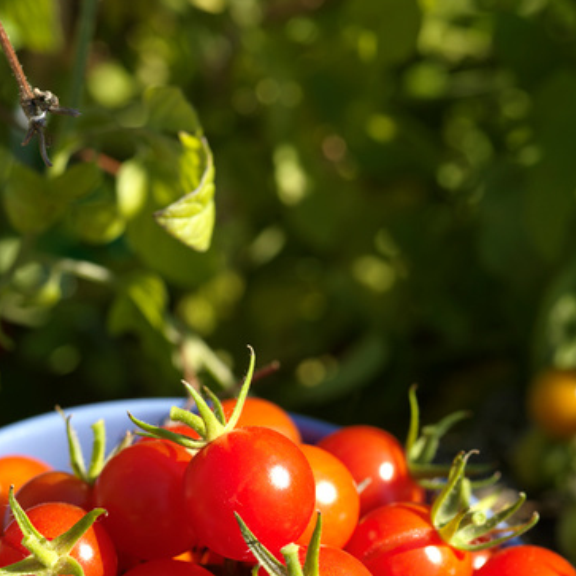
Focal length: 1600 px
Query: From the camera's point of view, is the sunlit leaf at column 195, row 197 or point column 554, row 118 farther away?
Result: point column 554, row 118
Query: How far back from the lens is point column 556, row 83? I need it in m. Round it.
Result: about 0.50 m
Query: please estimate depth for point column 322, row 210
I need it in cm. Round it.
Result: about 55 cm
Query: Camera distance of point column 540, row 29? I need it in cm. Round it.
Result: about 51 cm
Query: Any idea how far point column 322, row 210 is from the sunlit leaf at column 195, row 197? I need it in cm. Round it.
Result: about 18 cm
